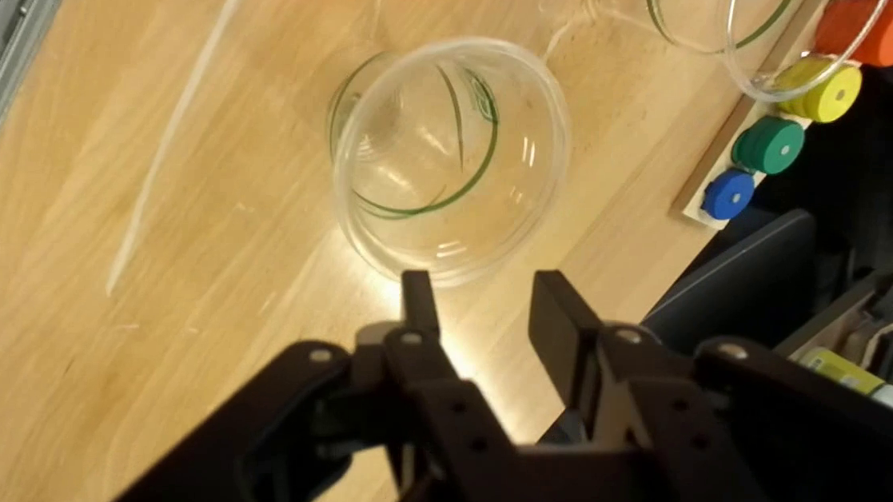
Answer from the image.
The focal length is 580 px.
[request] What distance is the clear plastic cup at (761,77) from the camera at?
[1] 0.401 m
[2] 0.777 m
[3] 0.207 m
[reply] 1
